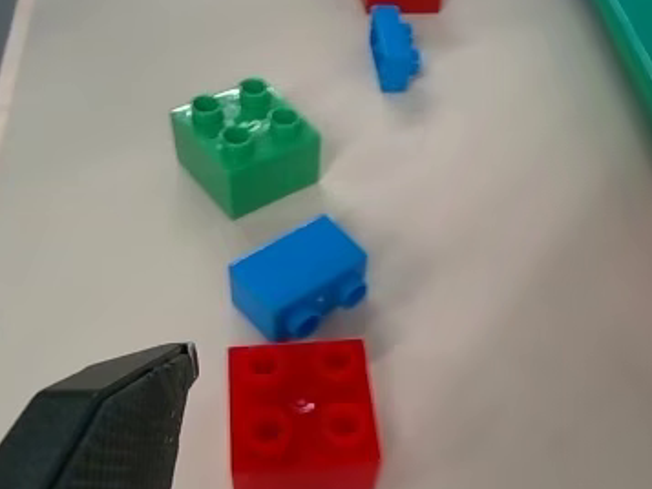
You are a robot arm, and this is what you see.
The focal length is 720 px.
the point at (x=557, y=2) camera distance	31.7 cm
camera range to the point at (x=152, y=201)	22.6 cm
range to the point at (x=342, y=407)	15.4 cm
